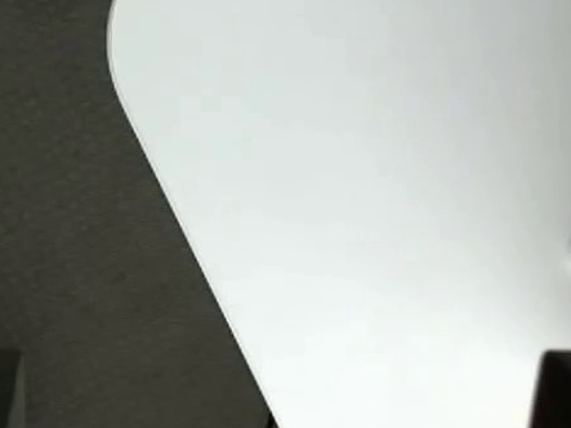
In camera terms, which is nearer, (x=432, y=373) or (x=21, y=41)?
(x=432, y=373)

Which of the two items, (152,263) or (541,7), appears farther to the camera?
(152,263)

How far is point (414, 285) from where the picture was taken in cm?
60.3

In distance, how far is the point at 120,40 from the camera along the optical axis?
1.827ft

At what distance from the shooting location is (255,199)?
1.918ft

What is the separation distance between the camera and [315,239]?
592 millimetres

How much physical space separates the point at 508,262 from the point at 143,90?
24.3 centimetres

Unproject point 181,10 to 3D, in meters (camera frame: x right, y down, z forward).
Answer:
(-0.062, -0.118, 0.560)

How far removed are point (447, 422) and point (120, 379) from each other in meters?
0.824

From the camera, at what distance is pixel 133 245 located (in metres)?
1.329

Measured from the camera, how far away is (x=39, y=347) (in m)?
1.333

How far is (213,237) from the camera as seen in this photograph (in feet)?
1.928

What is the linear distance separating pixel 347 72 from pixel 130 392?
2.965 feet

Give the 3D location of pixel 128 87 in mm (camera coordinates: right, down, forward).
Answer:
(-94, -76, 562)

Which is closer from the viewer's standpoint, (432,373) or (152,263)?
(432,373)

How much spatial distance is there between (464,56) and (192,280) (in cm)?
82.8

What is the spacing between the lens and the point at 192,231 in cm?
58.6

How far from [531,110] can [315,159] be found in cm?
12.6

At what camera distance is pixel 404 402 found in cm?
61.6

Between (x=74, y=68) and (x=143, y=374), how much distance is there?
0.452 m

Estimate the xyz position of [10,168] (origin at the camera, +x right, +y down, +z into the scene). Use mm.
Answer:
(-379, -66, 1277)
